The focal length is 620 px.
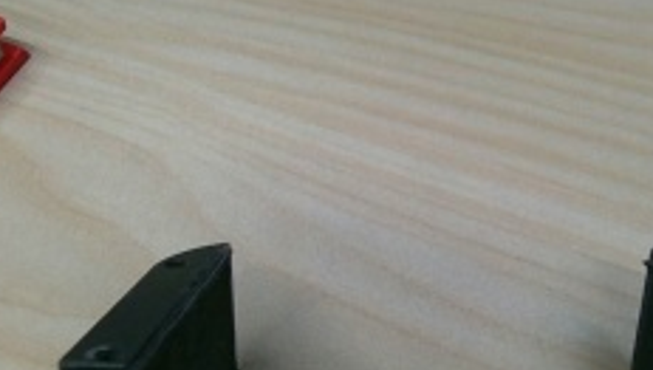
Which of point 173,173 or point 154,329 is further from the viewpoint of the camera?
point 173,173

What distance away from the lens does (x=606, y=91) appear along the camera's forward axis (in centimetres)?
13.3

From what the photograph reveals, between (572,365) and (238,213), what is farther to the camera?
(238,213)

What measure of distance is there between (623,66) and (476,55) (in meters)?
0.03

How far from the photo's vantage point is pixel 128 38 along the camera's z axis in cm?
15.2

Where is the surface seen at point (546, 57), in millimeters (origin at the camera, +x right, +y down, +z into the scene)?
(51, -29, 140)

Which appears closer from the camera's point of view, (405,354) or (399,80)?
(405,354)

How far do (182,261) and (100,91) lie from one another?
73mm

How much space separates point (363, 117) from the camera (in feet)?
0.44

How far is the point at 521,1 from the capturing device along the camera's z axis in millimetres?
151

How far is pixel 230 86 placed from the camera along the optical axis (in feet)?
0.46

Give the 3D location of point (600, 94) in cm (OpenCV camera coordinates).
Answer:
(6.1, -2.0, 13.3)

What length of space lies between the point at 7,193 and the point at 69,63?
0.118 feet

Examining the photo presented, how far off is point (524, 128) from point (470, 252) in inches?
1.30

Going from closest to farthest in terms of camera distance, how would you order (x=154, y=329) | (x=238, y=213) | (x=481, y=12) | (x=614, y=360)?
1. (x=154, y=329)
2. (x=614, y=360)
3. (x=238, y=213)
4. (x=481, y=12)

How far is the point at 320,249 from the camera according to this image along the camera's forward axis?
0.12m

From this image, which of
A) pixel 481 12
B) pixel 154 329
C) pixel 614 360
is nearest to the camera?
pixel 154 329

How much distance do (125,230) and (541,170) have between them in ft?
0.27

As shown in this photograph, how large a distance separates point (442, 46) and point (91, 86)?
0.261 feet

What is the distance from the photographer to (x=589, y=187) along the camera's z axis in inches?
4.72

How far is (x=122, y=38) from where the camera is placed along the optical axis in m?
0.15

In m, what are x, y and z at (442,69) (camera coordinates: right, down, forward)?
(0.026, -0.026, 0.140)

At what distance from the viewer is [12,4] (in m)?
0.16
